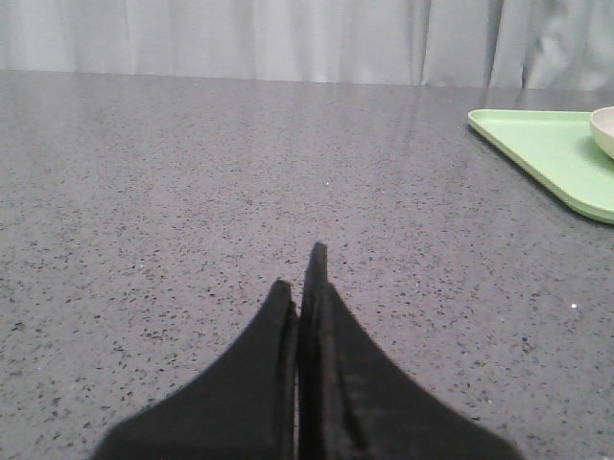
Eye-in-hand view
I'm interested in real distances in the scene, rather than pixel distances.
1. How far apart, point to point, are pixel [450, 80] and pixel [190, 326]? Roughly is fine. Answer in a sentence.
I'd say 652 mm.
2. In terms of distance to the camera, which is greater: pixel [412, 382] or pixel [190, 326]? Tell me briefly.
Pixel [190, 326], by depth.
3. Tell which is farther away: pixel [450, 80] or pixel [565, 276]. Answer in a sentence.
Pixel [450, 80], it's more distant.
